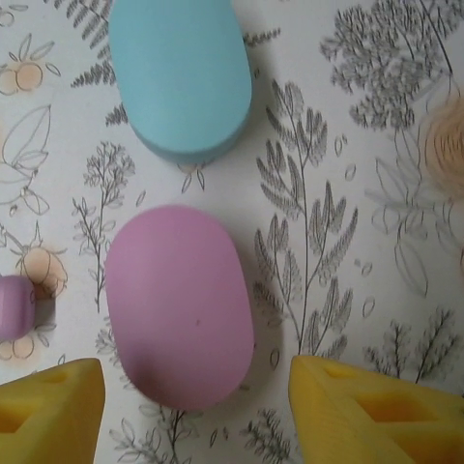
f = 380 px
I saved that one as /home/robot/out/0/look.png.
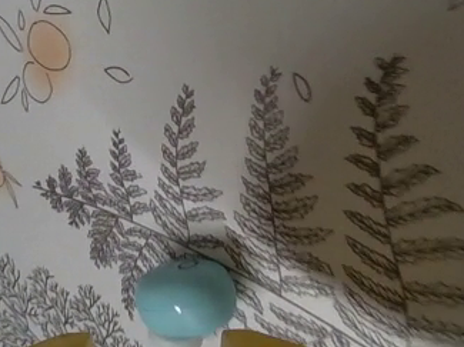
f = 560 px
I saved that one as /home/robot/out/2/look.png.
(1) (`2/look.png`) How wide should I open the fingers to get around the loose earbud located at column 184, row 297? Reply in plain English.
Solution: The width across the loose earbud located at column 184, row 297 works out to 20 mm.
